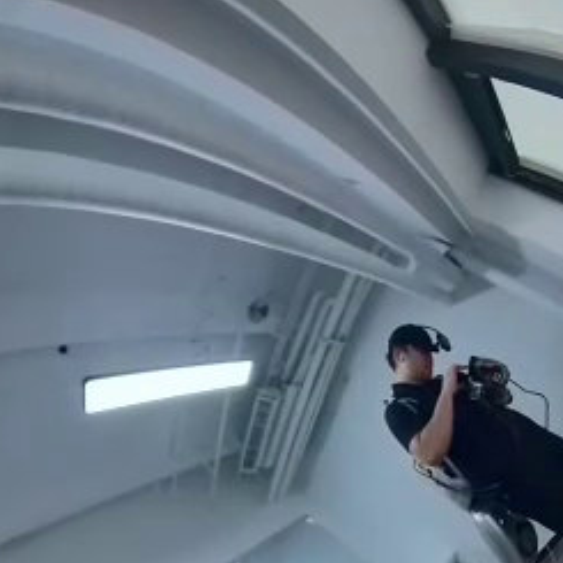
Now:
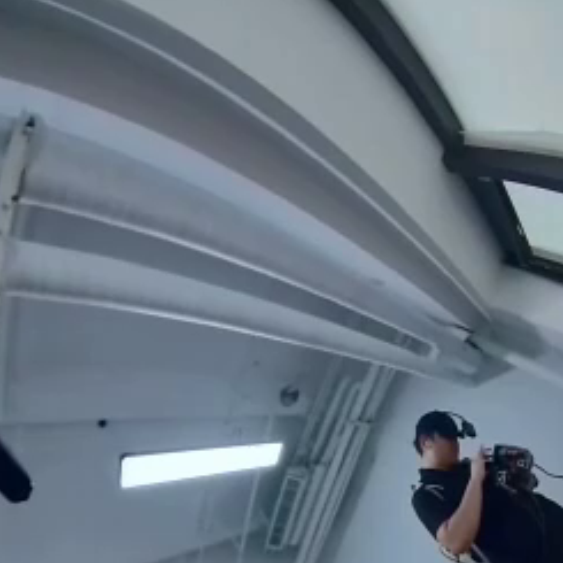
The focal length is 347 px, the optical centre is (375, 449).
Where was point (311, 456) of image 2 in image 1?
[283, 376]
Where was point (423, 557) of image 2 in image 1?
[398, 476]
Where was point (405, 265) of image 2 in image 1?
[383, 167]
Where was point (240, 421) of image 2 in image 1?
[206, 340]
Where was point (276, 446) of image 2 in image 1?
[246, 365]
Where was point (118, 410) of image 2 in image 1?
[78, 332]
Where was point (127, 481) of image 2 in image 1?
[91, 406]
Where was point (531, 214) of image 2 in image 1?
[520, 120]
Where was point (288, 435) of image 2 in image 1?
[258, 354]
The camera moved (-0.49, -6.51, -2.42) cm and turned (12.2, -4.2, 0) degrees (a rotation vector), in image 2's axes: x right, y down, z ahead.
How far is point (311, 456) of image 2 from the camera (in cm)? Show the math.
In image 1: (283, 376)
Lens distortion: small
With the camera's turn undone = (283, 376) rotated by (-12.2, 4.2, 0) degrees = (311, 452)
Shift in y = 452 - 456 = -4 px, too small to triangulate
Depth ≈ 351.3 cm
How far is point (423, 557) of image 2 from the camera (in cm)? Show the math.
In image 1: (398, 476)
Lens distortion: small
With the camera's turn undone = (398, 476) rotated by (-12.2, 4.2, 0) degrees = (425, 553)
Shift in y = 553 - 557 = -4 px, too small to triangulate
Depth ≈ 340.5 cm
